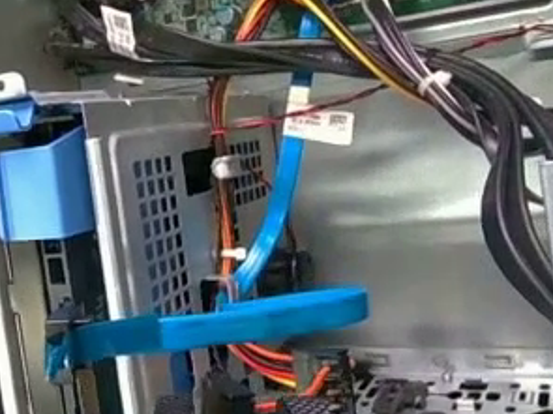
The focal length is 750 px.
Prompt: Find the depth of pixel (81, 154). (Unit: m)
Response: 0.210

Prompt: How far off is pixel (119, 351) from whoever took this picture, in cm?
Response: 16.2

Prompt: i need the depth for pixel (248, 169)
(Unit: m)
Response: 0.291

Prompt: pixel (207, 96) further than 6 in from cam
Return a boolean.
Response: True

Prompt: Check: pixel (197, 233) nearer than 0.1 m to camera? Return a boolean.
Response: False

